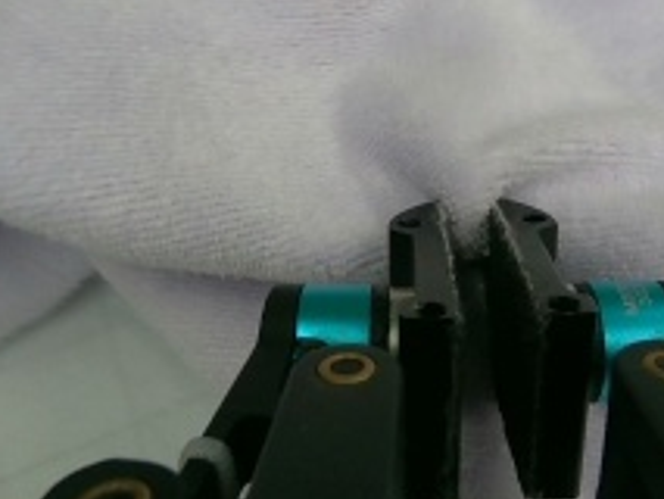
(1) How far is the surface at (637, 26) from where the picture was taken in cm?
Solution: 15 cm
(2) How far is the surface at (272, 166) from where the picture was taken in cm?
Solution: 11 cm
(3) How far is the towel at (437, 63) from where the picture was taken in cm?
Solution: 13 cm
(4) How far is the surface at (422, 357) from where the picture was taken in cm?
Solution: 8 cm
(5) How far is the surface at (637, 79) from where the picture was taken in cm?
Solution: 14 cm
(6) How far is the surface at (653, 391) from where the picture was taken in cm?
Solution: 6 cm
